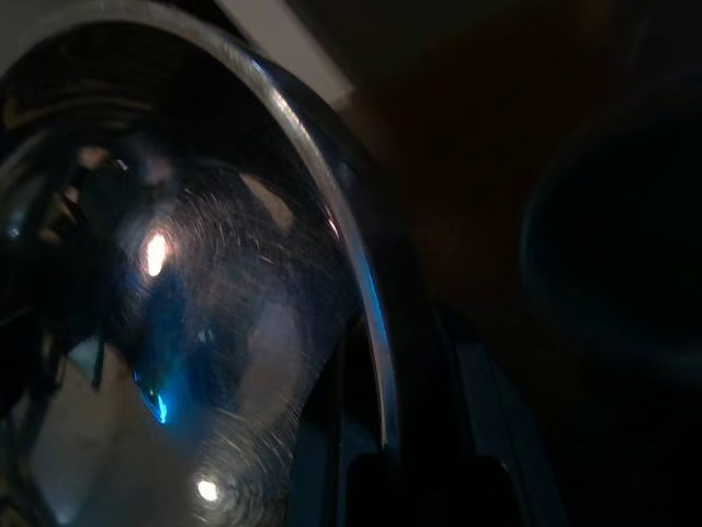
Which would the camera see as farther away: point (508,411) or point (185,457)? point (185,457)
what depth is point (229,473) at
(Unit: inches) 6
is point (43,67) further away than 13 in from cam No.
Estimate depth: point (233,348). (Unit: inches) 6
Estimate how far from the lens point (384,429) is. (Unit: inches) 3
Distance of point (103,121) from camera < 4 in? No.
